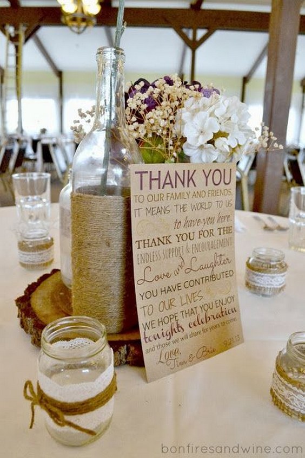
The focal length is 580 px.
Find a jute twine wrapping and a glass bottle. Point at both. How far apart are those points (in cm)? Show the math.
Jute twine wrapping: pixel (103, 260), depth ~ 56.7 cm
Glass bottle: pixel (104, 205), depth ~ 55.9 cm
Offset in the image plane ~ 5.4 cm
Depth offset = 56.7 - 55.9 = 0.8 cm
Straight-line distance = sqrt(offset in the image plane**2 + depth offset**2) = sqrt(5.4**2 + 0.8**2) = 5.5 cm
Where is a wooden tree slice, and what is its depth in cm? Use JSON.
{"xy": [59, 305], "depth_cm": 64.1}
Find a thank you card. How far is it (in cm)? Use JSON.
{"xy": [184, 264], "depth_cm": 57.5}
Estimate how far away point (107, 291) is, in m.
0.57
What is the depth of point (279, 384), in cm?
50.9
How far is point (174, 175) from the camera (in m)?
0.56
